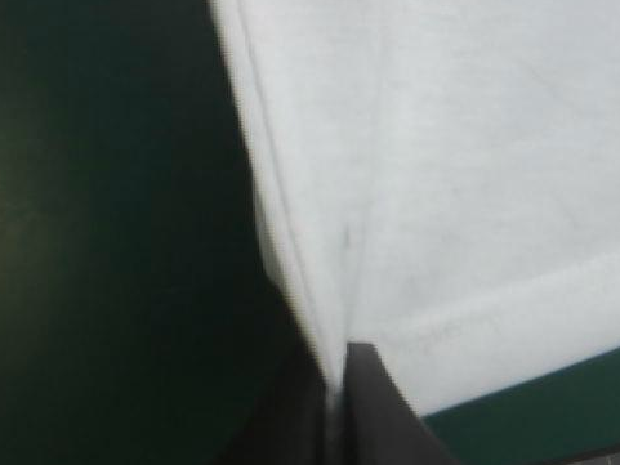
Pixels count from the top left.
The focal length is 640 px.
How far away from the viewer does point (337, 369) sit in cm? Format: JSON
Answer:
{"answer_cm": 10.5}
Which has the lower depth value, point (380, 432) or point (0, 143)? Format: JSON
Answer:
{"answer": "point (380, 432)"}
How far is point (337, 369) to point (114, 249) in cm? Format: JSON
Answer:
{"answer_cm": 7.1}
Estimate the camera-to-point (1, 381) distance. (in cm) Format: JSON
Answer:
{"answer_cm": 15.6}
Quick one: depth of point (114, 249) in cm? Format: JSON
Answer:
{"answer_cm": 15.2}
